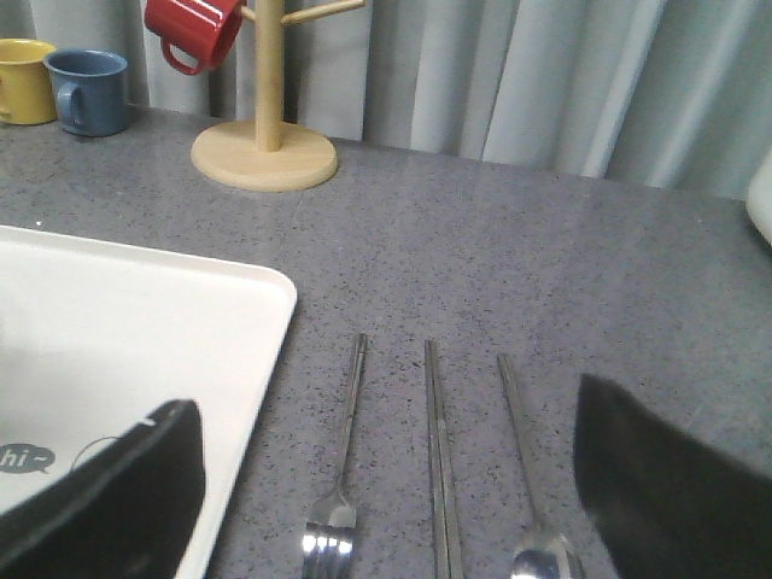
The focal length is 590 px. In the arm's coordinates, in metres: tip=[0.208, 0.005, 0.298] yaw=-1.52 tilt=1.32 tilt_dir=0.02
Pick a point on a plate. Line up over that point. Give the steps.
Plate: pixel (116, 331)
Where the gripper would land: below the picture
Gap right in the picture ≈ -0.164 m
Gap up in the picture ≈ 0.224 m
Picture right, in the arm's axes = (cos(yaw), sin(yaw)) = (cos(-1.52), sin(-1.52)) = (0.051, -0.999)
Picture up, in the arm's axes = (-sin(yaw), cos(yaw)) = (0.999, 0.051)
Move = gap right × picture right + gap up × picture up = -0.164 × (0.051, -0.999) + 0.224 × (0.999, 0.051) = (0.215, 0.175) m
New position = tip + move = (0.208, 0.005) + (0.215, 0.175) = (0.423, 0.180) m
Distance to move = √(0.215² + 0.175²) = 0.277 m
Lined up before moving (within 0.02 m)? 0.277 ≥ 0.02, so no
